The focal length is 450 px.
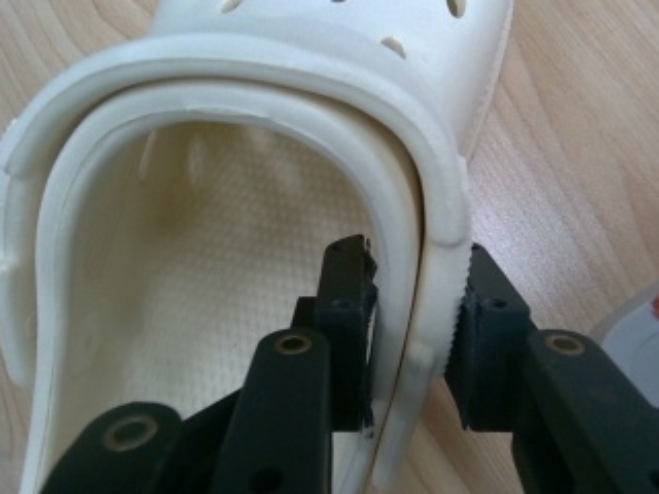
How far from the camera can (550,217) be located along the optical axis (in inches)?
5.82

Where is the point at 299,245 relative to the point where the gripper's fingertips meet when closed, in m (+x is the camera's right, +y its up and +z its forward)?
(-0.027, 0.007, 0.042)

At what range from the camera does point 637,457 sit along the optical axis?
0.046m

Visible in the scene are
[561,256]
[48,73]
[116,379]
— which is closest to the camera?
[116,379]

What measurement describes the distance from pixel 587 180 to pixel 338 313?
0.394 feet

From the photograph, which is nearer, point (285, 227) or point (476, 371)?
point (476, 371)

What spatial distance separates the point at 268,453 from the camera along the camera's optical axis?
0.050 m

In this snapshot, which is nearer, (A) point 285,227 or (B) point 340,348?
(B) point 340,348

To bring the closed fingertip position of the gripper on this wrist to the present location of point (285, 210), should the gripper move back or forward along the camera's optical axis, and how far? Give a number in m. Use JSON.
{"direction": "forward", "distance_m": 0.037}

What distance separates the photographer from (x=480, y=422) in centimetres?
7.6

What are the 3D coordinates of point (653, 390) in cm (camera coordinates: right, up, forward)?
(9.8, -4.3, 12.7)

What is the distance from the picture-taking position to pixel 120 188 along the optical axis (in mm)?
85

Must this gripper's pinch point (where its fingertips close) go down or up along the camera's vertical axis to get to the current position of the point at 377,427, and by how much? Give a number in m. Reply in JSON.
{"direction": "down", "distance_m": 0.024}

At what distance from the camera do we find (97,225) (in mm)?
81

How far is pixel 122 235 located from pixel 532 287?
12.2 cm

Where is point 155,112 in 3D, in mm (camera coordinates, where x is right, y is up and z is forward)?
(-22, 17, 59)

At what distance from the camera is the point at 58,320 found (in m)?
0.081

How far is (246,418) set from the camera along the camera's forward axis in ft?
0.181

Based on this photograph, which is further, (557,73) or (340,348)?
(557,73)

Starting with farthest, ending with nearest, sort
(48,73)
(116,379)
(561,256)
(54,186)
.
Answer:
1. (48,73)
2. (561,256)
3. (116,379)
4. (54,186)

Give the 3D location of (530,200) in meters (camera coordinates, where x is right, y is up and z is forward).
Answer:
(0.070, 0.016, 0.150)

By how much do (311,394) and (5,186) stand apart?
0.173 ft

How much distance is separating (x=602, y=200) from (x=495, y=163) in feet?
0.125

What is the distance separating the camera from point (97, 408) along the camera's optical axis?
99mm

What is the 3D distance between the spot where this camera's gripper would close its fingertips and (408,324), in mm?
39

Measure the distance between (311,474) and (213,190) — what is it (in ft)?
0.353
